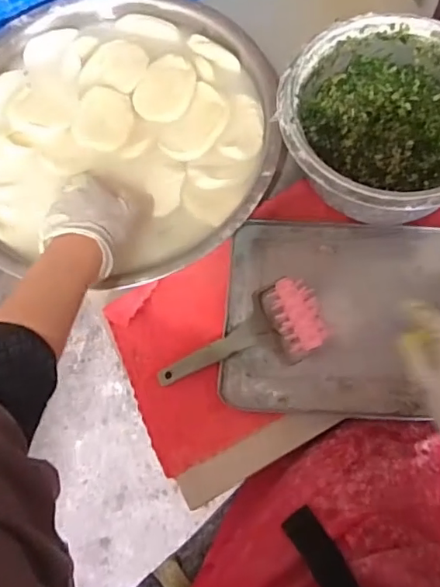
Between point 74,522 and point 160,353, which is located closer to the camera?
point 160,353

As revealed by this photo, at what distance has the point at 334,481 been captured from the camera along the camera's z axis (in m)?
0.52

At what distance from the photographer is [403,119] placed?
59.8cm

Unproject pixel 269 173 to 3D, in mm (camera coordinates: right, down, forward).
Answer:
(55, -129, 540)

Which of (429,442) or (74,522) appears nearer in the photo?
(429,442)

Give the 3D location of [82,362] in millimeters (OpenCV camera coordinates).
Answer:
(-352, 180, 1401)

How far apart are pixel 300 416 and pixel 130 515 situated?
2.920 feet

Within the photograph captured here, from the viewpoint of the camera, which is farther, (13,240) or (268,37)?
(268,37)

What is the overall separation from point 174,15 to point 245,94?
12.7 cm

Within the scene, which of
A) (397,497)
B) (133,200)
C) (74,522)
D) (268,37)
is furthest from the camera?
(74,522)

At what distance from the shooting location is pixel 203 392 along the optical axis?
0.59 meters

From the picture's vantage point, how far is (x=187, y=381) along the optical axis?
0.59m

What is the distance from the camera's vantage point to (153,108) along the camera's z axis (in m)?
0.60

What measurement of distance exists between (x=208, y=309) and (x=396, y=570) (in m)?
0.33

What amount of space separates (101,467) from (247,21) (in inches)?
42.08

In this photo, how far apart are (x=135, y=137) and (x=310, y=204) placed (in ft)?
0.72

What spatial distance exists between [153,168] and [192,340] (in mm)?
202

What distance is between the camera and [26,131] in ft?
2.01

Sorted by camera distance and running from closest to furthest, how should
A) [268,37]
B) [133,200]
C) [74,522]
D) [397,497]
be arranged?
[397,497], [133,200], [268,37], [74,522]

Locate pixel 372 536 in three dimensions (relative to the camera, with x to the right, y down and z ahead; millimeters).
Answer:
(148, 232, 480)

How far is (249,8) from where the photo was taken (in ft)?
2.98

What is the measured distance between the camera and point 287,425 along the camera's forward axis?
56.3cm

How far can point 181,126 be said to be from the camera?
0.59 meters
